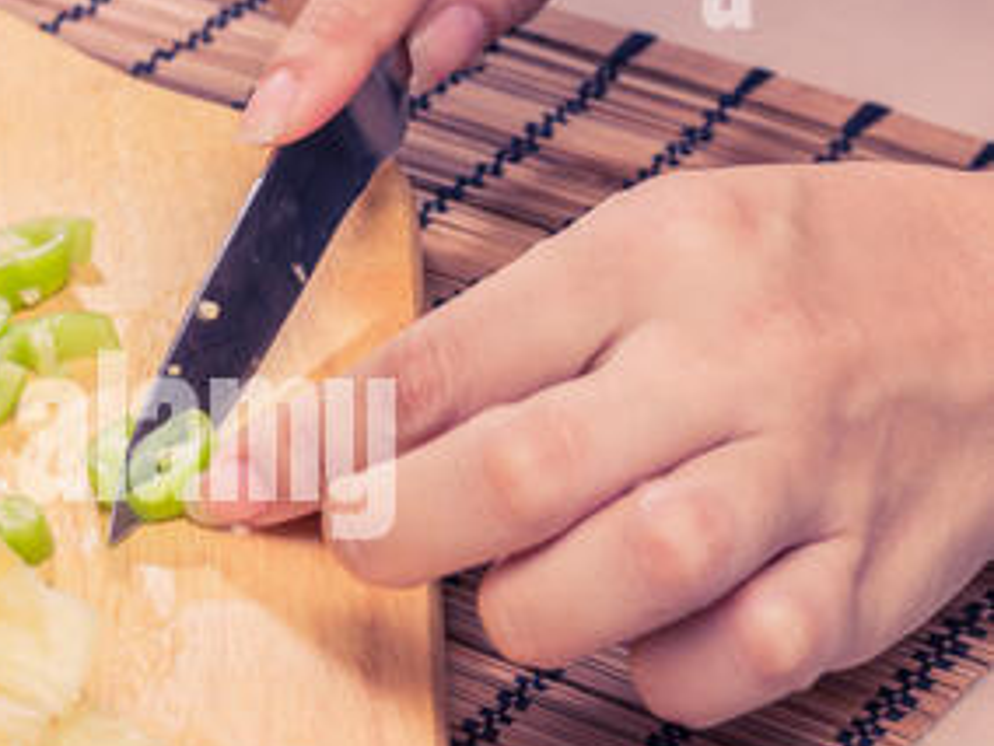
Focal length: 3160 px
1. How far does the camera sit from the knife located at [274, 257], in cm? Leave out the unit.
55.0
